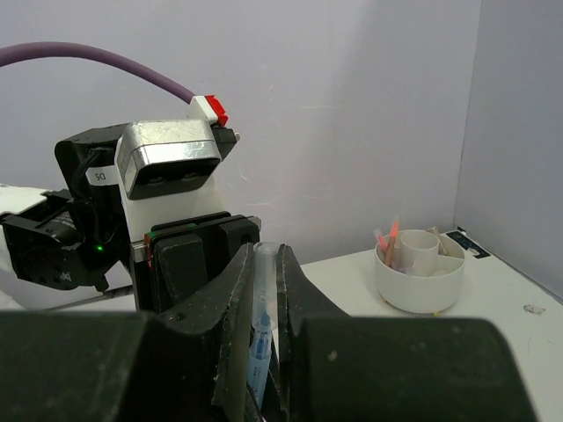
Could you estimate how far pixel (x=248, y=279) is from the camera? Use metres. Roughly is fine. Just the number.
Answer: 0.11
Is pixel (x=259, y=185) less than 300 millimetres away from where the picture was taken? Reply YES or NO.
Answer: NO
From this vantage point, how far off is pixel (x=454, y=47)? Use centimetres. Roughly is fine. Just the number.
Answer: 67
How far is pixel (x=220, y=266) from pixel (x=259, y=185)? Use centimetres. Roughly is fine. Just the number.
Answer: 51
